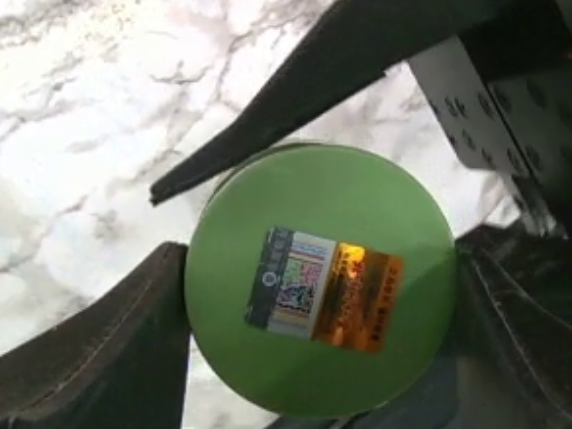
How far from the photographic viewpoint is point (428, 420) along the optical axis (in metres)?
0.496

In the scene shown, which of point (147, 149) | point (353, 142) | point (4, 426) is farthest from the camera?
point (353, 142)

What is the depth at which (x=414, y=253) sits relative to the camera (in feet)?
0.448

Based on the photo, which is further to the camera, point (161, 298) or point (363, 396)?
point (363, 396)

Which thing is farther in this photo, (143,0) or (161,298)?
(143,0)

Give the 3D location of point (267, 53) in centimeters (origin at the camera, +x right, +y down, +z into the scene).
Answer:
(-1.0, -9.4, 44.8)

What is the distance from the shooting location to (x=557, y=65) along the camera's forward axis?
0.134m

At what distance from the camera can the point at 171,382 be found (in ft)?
0.390

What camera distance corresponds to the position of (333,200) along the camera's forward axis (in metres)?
0.135

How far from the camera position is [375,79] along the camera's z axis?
15.3 centimetres

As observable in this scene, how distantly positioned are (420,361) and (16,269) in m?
0.281

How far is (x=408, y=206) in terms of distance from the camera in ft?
0.447

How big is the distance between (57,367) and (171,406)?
3.1 cm

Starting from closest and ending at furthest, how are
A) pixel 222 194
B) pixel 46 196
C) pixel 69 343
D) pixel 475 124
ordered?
1. pixel 69 343
2. pixel 222 194
3. pixel 475 124
4. pixel 46 196

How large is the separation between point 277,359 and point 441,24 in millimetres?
65

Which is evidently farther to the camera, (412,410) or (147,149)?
(412,410)

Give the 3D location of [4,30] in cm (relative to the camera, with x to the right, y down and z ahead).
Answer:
(-13.4, -8.9, 37.7)

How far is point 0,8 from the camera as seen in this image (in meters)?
0.376

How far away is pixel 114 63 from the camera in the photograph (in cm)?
40.3

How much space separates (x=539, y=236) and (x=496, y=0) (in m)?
0.076

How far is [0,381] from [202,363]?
34.1cm

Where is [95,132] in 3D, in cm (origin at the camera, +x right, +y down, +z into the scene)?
(-9.6, -4.2, 39.7)
